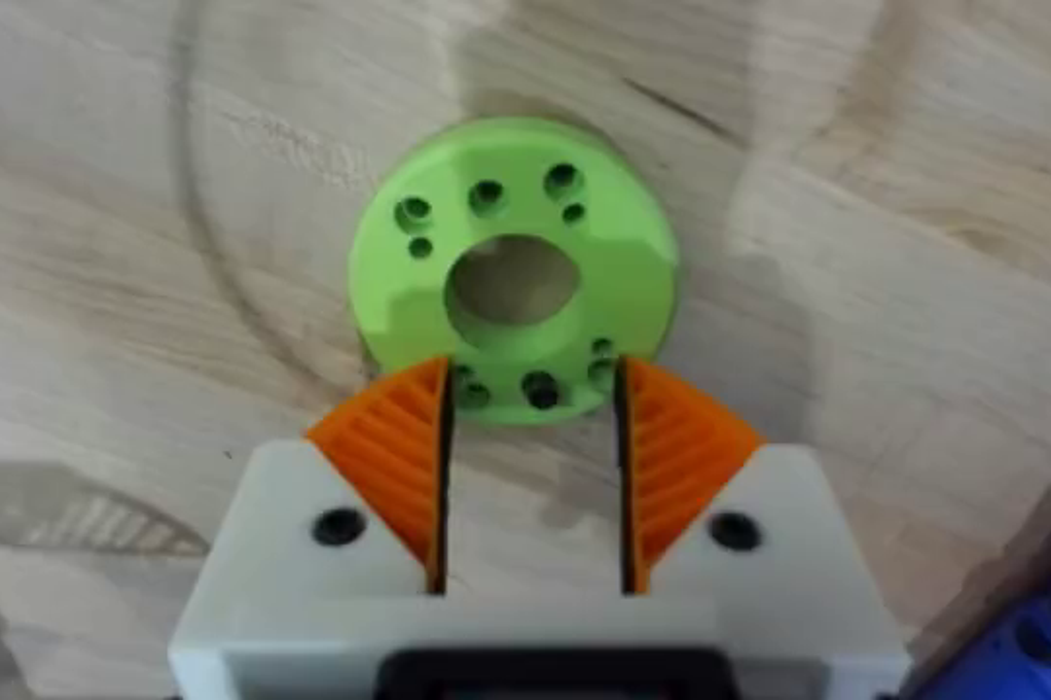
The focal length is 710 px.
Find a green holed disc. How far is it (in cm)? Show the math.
Pixel: (516, 195)
Opposite edges: (380, 187), (655, 352)
Size in the image = √((655 − 380)² + (352 − 187)²) = 321 px
Physical size ≈ 8.6 cm
Depth = focal length × physical size / size in the image = 710 × 8.6 / 321 = 19.0 cm
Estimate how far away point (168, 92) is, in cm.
18.3
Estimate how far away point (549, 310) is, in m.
0.21
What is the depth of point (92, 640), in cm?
29.8
